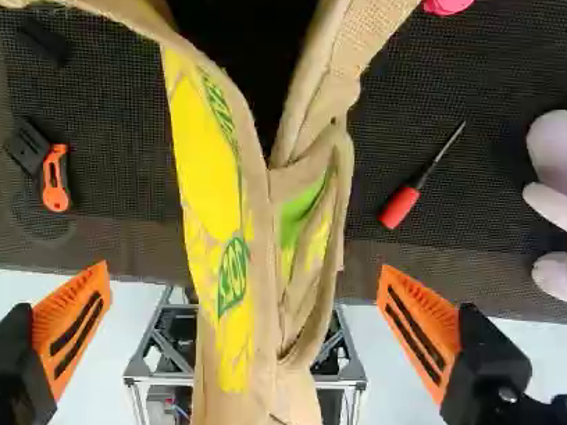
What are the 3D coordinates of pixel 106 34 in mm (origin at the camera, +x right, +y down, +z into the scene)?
(-224, -227, 389)

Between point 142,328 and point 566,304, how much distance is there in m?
1.352

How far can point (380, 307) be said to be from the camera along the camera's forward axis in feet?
0.613

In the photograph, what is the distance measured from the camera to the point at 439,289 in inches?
22.46

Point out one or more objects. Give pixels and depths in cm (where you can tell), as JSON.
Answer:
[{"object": "bag", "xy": [214, 203]}, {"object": "red screwdriver", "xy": [398, 206], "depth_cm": 48.2}]

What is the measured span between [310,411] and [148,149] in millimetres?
370

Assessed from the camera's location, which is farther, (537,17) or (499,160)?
(499,160)

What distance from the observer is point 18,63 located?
0.395m

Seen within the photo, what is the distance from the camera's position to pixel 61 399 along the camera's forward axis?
58.85 inches

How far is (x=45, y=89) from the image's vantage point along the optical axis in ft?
1.341

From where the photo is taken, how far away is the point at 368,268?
548 millimetres

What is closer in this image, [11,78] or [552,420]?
[552,420]

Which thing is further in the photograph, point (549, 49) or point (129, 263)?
point (129, 263)

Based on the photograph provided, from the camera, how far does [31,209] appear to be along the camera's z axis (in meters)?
0.474

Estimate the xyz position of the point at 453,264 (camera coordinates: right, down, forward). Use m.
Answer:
(0.261, 0.081, 0.552)

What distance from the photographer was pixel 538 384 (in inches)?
62.80

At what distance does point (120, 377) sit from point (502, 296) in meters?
1.531

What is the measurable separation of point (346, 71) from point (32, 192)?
513 mm
